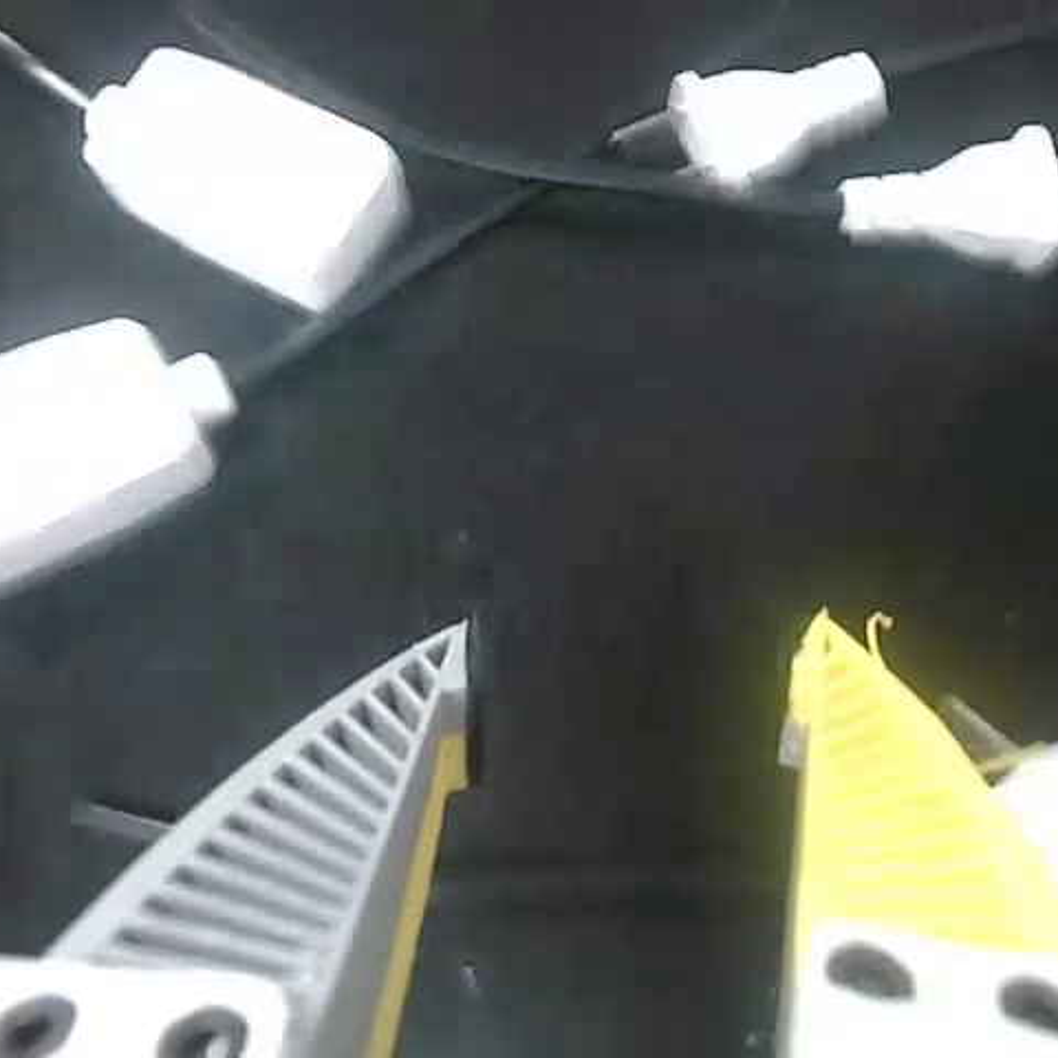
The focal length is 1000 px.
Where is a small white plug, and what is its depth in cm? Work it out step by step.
Location: (992, 203)
Endpoints: (966, 151), (1000, 262)
Span in the image = sqrt((1000 - 966)^2 + (262 - 151)^2) = 116 px
True span: about 2.1 cm
Distance = focal length * true span / span in the image = 1000 * 2.1 / 116 = 18.1 cm
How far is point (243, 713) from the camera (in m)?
0.17
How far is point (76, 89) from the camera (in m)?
0.19
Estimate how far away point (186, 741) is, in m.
0.16
